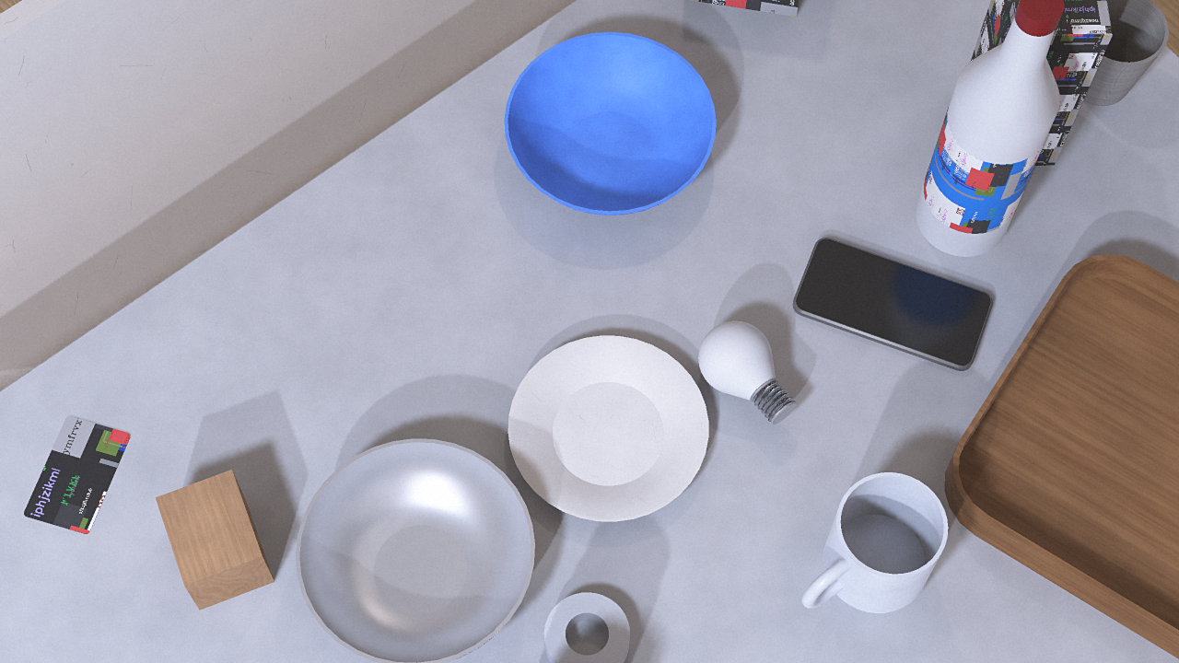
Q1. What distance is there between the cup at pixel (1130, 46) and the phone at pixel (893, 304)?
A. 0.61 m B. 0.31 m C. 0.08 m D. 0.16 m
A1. B

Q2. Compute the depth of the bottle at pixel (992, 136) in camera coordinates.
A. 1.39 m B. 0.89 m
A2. A

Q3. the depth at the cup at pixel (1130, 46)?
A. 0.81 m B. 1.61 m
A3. B

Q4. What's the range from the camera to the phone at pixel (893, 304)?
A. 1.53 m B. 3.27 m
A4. A

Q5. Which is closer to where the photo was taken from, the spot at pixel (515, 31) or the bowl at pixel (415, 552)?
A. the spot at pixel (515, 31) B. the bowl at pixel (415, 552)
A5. B

